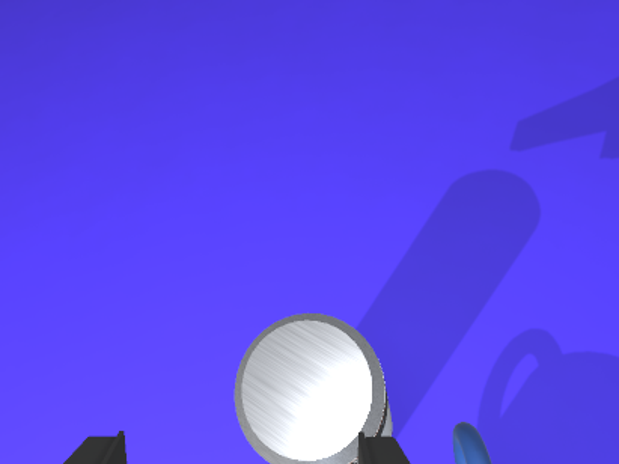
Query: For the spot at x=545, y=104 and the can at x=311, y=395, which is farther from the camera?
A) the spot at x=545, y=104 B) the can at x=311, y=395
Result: A)
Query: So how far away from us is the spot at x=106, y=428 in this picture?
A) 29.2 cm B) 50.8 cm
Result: A)
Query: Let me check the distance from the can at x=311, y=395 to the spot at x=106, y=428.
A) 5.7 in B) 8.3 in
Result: B)
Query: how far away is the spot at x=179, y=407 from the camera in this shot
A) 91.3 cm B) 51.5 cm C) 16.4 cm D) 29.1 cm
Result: D)
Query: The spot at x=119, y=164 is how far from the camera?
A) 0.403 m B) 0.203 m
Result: A)
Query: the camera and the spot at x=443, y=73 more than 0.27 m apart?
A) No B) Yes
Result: B)
